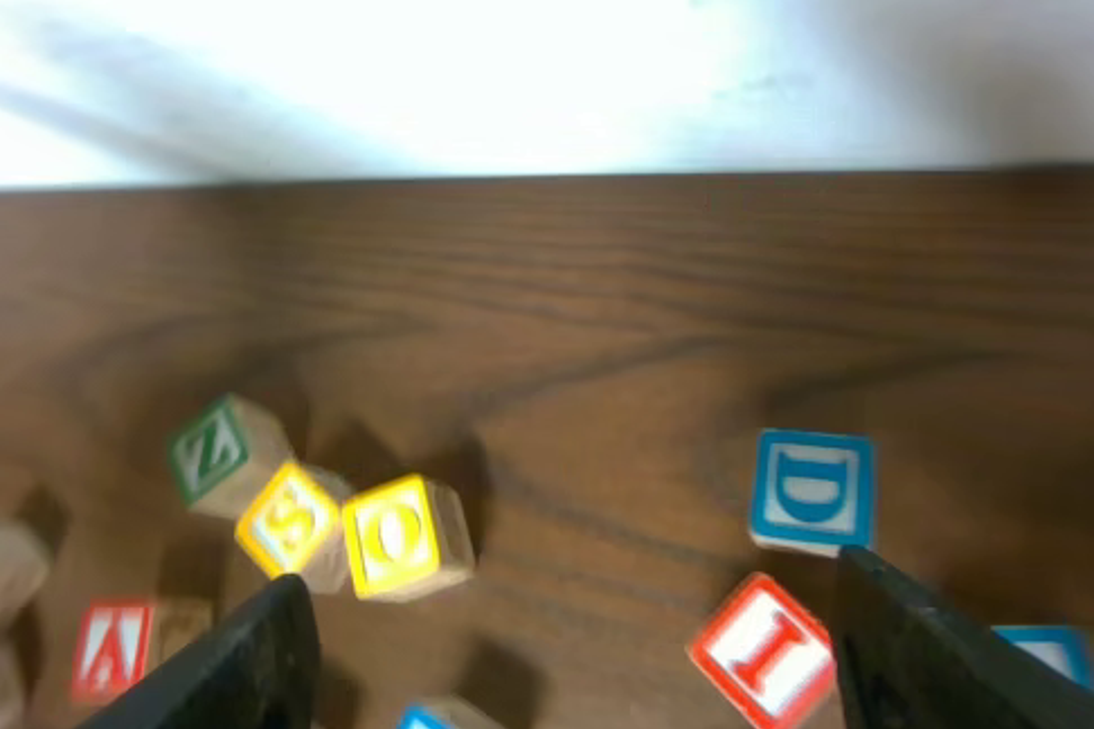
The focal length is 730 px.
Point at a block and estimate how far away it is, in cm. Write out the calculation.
Position in the image: (761, 653)
Endpoints: (727, 699), (811, 615)
Size in the image = √((811 − 727)² + (699 − 615)²) = 119 px
Physical size ≈ 3.0 cm
Depth = focal length × physical size ÷ size in the image = 730 × 3.0 ÷ 119 = 18.4 cm
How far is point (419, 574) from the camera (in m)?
0.221
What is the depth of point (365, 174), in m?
0.317
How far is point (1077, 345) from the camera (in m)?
0.218
